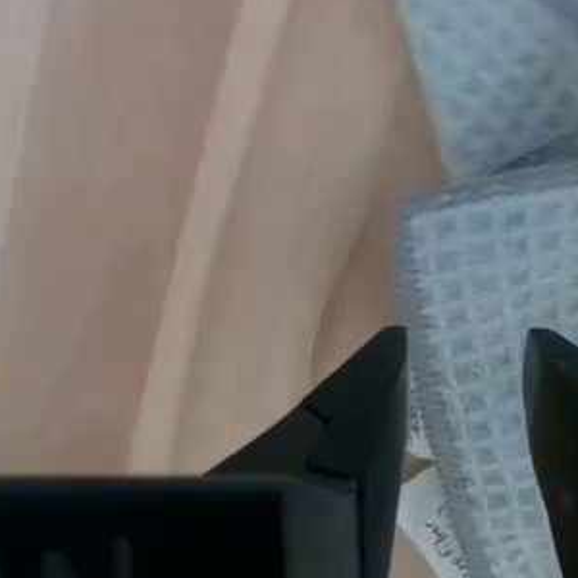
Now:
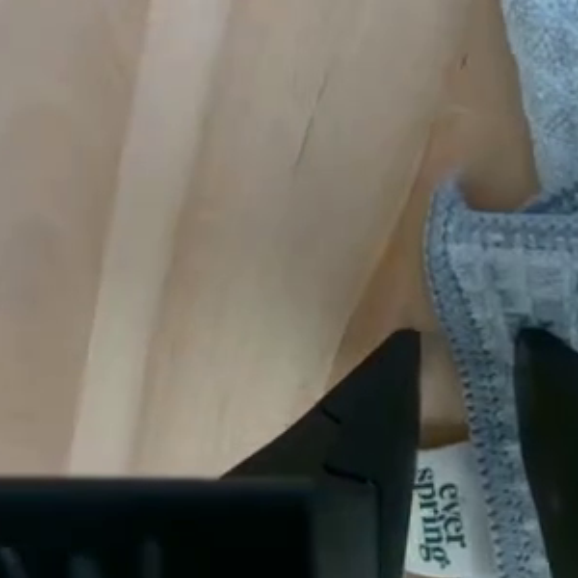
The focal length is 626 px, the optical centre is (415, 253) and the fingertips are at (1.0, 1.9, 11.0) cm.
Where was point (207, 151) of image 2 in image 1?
[247, 178]
